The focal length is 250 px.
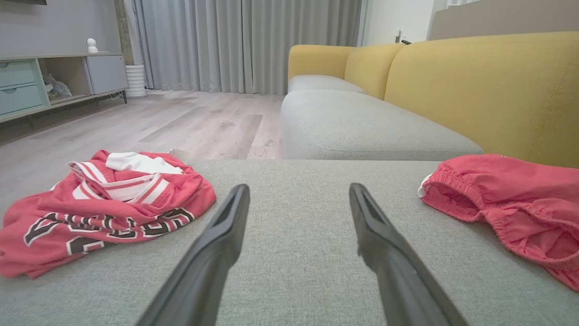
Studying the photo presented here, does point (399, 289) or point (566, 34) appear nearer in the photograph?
point (399, 289)

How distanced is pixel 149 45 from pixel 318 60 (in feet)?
7.92

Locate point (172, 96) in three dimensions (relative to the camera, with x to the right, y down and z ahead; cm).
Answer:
(-150.1, -86.0, 328.4)

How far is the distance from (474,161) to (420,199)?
0.352 feet

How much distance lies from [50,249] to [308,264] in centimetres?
23.2

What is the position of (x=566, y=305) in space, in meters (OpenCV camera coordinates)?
(0.242, 0.125, 0.191)

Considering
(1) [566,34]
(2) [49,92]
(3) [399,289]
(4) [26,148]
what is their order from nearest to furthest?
1. (3) [399,289]
2. (1) [566,34]
3. (4) [26,148]
4. (2) [49,92]

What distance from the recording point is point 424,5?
1781 mm

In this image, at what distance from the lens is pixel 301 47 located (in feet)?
9.41

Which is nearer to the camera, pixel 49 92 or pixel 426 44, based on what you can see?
pixel 426 44

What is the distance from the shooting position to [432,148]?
69.7cm

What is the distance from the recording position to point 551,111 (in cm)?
60.4

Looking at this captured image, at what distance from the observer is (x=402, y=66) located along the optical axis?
1432 millimetres

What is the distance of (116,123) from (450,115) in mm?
2277

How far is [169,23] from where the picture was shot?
3.43 metres

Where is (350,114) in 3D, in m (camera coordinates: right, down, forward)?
(0.221, -0.173, 0.896)

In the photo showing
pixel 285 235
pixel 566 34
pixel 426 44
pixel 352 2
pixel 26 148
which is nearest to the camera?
pixel 285 235

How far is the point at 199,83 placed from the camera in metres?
3.72

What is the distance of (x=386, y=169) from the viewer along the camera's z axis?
43.9 centimetres

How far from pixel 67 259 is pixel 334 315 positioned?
24.5 centimetres

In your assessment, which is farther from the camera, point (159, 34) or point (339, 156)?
point (159, 34)

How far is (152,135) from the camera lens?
1.80m

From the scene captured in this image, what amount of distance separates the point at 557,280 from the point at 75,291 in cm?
43.5
